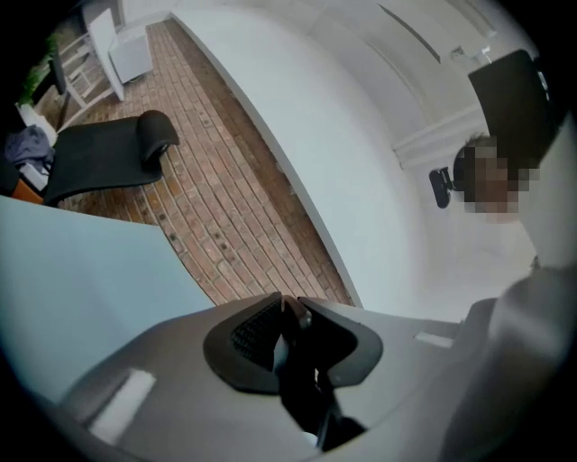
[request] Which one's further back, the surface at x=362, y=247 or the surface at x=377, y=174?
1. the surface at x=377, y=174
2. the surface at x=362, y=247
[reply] 1
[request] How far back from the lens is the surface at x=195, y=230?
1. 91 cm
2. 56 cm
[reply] 2
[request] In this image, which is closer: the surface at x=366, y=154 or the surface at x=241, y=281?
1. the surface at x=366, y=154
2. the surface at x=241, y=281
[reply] 2
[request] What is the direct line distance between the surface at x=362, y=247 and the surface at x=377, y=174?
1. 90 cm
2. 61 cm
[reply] 2
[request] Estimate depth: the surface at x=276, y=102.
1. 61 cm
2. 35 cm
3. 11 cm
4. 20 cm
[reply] 1
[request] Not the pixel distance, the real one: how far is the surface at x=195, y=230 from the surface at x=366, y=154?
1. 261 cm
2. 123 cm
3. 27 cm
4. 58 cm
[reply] 2
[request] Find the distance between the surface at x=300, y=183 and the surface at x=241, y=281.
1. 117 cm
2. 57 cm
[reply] 2
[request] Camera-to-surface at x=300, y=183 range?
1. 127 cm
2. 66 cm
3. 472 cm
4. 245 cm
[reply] 2
